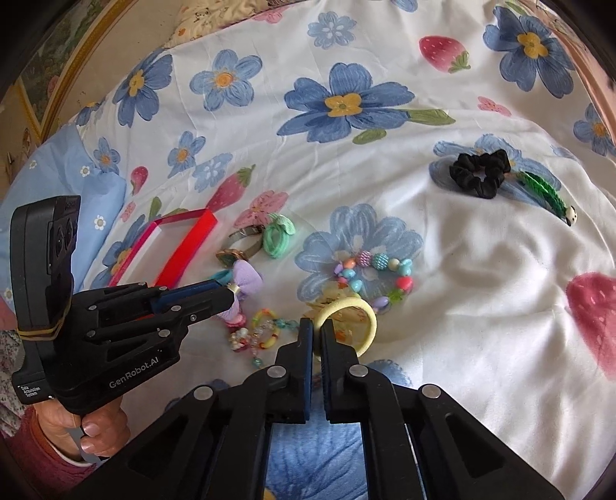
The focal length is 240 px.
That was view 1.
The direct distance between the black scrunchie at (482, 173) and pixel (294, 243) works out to 0.21m.
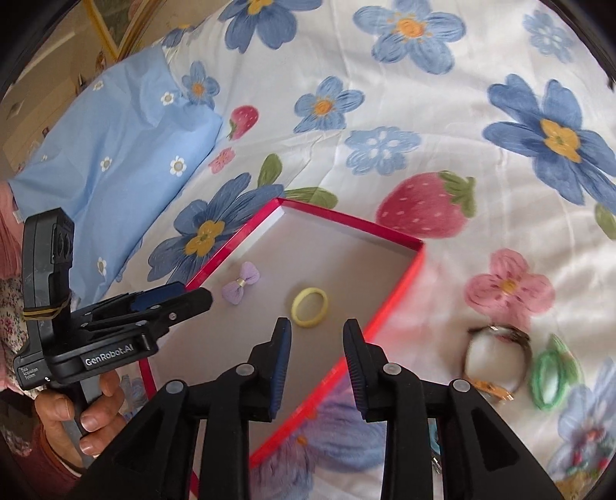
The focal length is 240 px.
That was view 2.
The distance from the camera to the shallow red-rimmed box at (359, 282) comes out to 0.21m.
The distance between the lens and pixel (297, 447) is 0.14m.
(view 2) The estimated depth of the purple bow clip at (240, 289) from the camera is 0.25m.
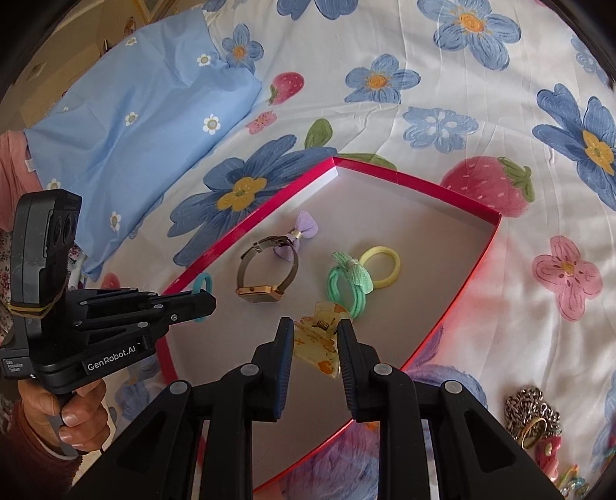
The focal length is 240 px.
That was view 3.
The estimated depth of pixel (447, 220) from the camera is 0.19m.
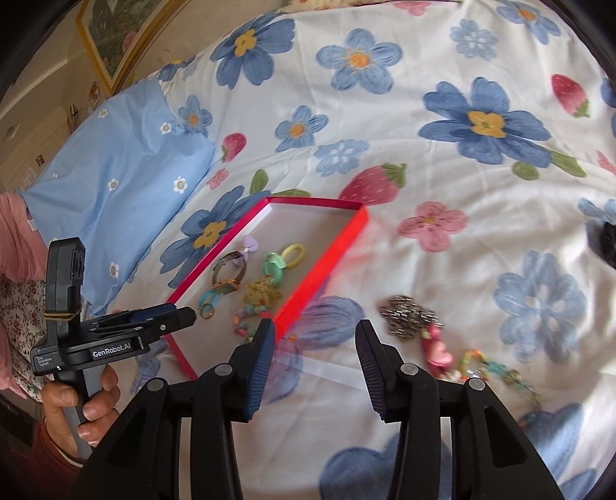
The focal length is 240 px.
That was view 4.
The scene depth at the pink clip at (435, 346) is 0.16m.
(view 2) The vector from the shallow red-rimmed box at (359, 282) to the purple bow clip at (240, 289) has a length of 0.13m.
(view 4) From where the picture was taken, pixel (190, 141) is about 0.63m away.
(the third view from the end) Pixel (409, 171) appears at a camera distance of 0.27m.
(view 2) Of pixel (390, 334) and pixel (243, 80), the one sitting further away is pixel (243, 80).
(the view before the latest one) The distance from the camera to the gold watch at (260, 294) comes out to 0.19m.
